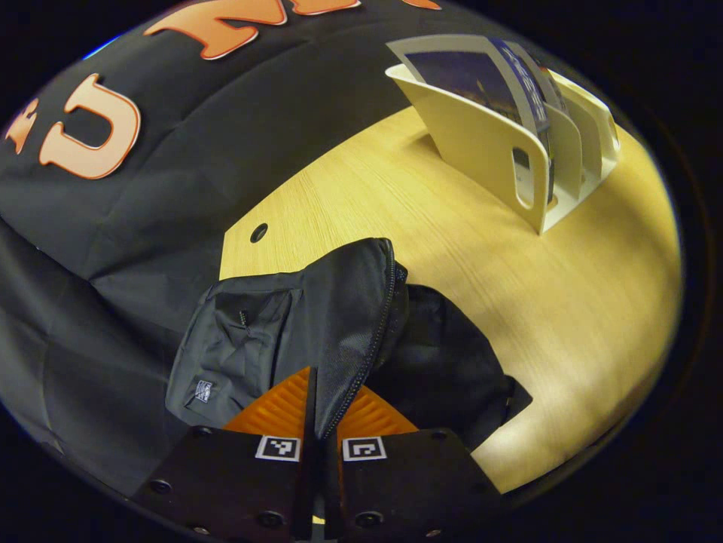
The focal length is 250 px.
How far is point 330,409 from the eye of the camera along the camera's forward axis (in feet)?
0.30

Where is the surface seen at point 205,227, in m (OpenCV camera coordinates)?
(-0.447, -0.152, 0.586)

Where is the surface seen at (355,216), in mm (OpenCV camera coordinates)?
(-8, -109, 410)

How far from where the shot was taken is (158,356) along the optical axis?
497 millimetres

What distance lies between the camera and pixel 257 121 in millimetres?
405

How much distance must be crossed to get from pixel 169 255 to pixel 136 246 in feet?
0.39

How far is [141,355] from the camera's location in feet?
1.44

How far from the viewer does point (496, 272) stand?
0.26 meters

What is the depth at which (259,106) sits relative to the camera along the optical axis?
1.225 feet

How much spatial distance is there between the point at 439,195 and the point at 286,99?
15.93 inches

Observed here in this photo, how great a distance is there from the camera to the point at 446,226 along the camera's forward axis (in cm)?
32.3

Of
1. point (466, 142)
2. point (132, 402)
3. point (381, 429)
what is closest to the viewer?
point (381, 429)

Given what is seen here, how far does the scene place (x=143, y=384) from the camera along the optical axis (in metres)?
0.39

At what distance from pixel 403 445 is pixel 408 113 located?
0.69 m

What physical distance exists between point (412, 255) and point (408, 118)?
434 millimetres

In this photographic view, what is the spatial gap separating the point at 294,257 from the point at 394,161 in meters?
0.29

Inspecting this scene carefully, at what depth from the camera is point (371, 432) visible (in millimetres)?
78

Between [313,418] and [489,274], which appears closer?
[313,418]

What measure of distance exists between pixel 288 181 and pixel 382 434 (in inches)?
25.55

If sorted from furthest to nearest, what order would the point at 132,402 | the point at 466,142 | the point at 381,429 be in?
1. the point at 132,402
2. the point at 466,142
3. the point at 381,429

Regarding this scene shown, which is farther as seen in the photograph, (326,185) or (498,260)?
(326,185)

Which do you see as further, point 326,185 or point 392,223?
point 326,185

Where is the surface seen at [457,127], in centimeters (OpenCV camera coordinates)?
(13.3, -20.5, 24.0)
